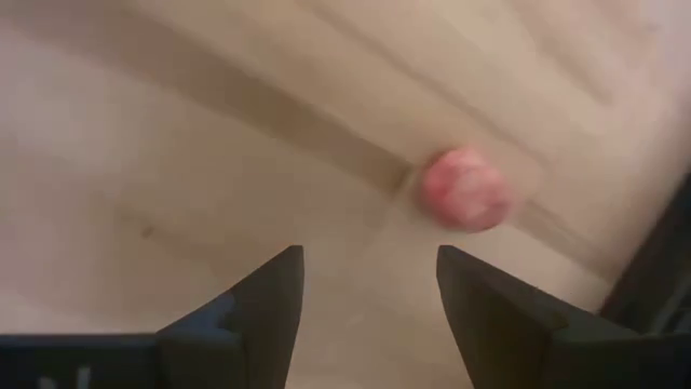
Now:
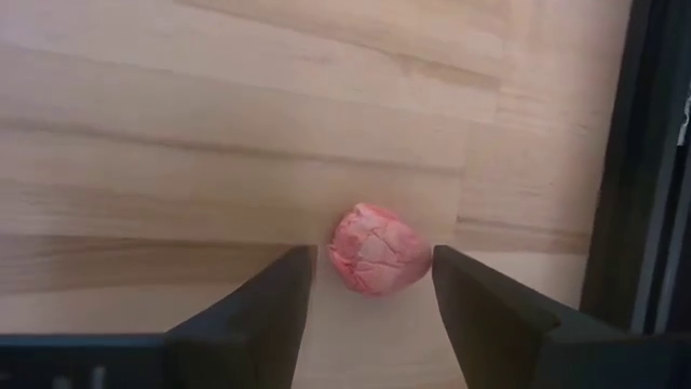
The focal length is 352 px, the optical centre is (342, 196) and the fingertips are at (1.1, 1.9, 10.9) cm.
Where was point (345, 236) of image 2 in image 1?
[447, 165]
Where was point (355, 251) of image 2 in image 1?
[452, 179]
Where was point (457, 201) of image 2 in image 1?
[537, 184]
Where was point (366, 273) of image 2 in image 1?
[455, 201]
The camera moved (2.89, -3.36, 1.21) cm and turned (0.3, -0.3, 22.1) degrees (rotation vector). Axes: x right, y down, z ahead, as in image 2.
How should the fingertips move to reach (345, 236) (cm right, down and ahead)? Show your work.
Match in image 1: (447, 165)
Lens distortion: small
Without the rotation = (447, 165) rotated by (-0.3, 0.3, -22.1) degrees = (430, 129)
Disparity in y = 129 - 236 = -107 px
Pixels from centre = 129 - 196 = -67 px
Depth = (focal length * move down - pixels from centre * move ahead) / disparity = (352 * (-3.36) - (-67) * 1.21) / (-107) = (-1182.72 - (-81.07)) / (-107) = -1101.65 / (-107) = 10.3 cm
Right of the camera = (x - centre x) * depth / focal length = (345 - 342) * 10.3 / 352 = 0.1 cm
Down from the camera = (y - centre y) * depth / focal length = (236 - 196) * 10.3 / 352 = 1.2 cm
Offset = (right, down, depth) - fingertips = (0.1, 1.2, 10.3) - (1.1, 1.9, 10.9) = (-1.0, -0.7, -0.6) cm
Would closing now pinch that exact spot? yes
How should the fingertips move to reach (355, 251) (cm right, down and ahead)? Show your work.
Match in image 1: (452, 179)
Lens distortion: small
Without the rotation = (452, 179) rotated by (-0.3, 0.3, -22.1) degrees = (440, 140)
Disparity in y = 140 - 251 = -111 px
Pixels from centre = 140 - 196 = -56 px
Depth = (focal length * move down - pixels from centre * move ahead) / disparity = (352 * (-3.36) - (-56) * 1.21) / (-111) = (-1182.72 - (-67.76)) / (-111) = -1114.96 / (-111) = 10.0 cm
Right of the camera = (x - centre x) * depth / focal length = (355 - 342) * 10.0 / 352 = 0.4 cm
Down from the camera = (y - centre y) * depth / focal length = (251 - 196) * 10.0 / 352 = 1.6 cm
Offset = (right, down, depth) - fingertips = (0.4, 1.6, 10.0) - (1.1, 1.9, 10.9) = (-0.7, -0.3, -0.9) cm
Would closing now pinch that exact spot? yes
